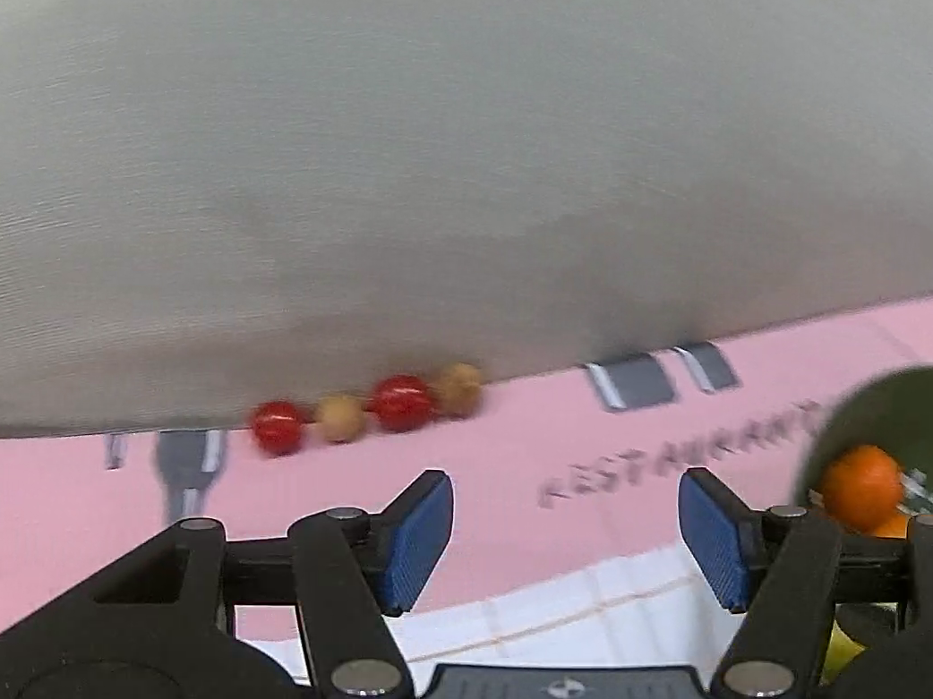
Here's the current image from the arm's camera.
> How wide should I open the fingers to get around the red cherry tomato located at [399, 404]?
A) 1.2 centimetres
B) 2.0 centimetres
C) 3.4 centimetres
C
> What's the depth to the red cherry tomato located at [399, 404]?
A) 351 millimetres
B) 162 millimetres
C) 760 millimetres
A
